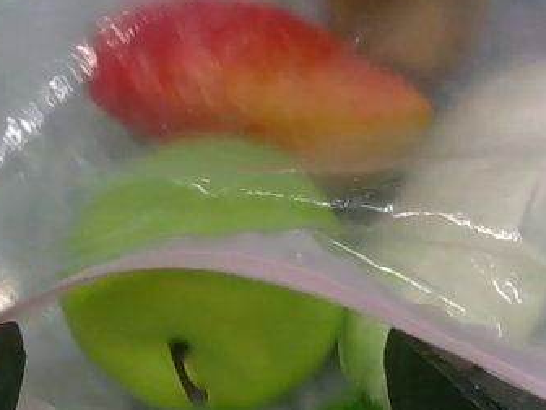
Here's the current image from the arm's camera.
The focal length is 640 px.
* **TCP lateral offset to the green fruit at (195, 339):** left 0.003 m
* **the green fruit at (195, 339) ahead of fingertips along the gripper's axis:** 0.021 m
